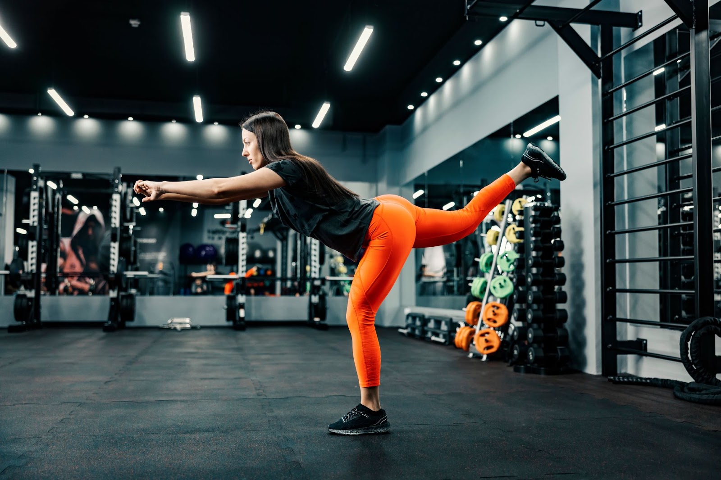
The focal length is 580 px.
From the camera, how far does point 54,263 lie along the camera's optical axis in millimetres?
9664

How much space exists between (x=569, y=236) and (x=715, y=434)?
2460 millimetres

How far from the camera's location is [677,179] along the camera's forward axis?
13.1 ft

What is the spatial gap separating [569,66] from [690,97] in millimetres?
1104

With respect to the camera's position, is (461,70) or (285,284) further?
(285,284)

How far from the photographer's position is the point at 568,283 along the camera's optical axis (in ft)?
15.1

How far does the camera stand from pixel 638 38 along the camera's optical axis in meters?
3.58

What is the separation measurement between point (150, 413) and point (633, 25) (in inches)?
154

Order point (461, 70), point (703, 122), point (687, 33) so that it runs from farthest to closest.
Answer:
point (461, 70) > point (687, 33) > point (703, 122)

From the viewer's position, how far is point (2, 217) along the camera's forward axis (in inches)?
365

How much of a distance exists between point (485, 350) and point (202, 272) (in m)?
7.11

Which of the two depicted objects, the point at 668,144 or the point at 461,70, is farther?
the point at 461,70

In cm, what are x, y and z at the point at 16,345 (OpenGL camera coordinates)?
(-361, -111, -609)

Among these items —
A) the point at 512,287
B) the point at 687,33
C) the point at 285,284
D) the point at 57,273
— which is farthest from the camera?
the point at 285,284

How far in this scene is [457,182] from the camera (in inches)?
282

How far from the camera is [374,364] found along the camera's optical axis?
2.20 metres

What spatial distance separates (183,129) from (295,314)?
11.9ft

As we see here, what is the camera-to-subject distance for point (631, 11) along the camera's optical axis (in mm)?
4125

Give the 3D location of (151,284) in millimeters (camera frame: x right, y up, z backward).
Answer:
(-3681, -790, -10219)

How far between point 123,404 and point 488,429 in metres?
1.79

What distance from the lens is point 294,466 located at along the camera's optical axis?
181 cm

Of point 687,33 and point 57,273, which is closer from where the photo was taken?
point 687,33

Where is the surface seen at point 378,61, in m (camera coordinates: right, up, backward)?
(0.23, 2.26, -7.35)
